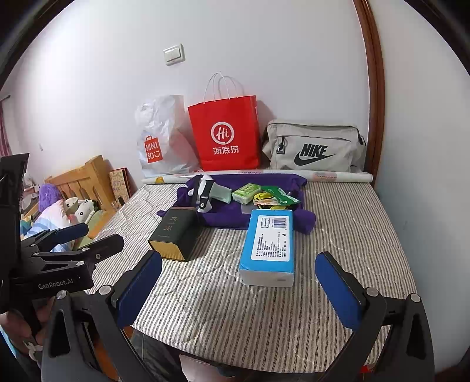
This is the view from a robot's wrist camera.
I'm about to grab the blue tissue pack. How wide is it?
Roughly 3.5 inches.
